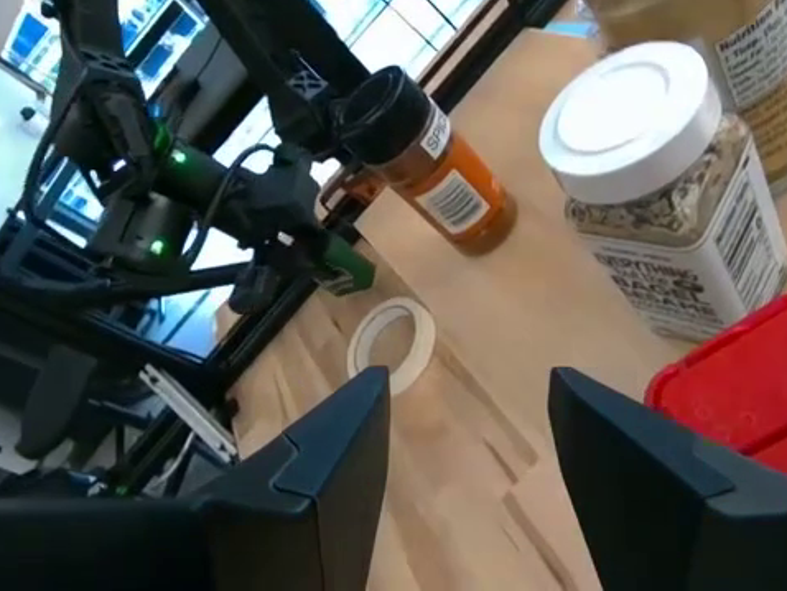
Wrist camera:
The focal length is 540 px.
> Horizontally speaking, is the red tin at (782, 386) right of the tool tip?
Yes
